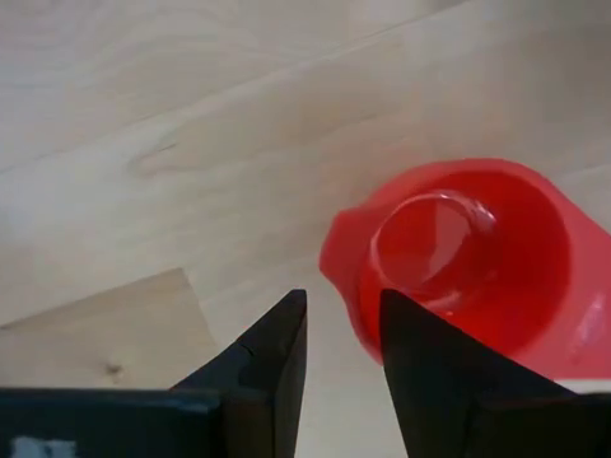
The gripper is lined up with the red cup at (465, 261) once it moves 0.043 m right and 0.001 m up.
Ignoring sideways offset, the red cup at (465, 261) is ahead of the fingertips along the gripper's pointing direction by 0.028 m.
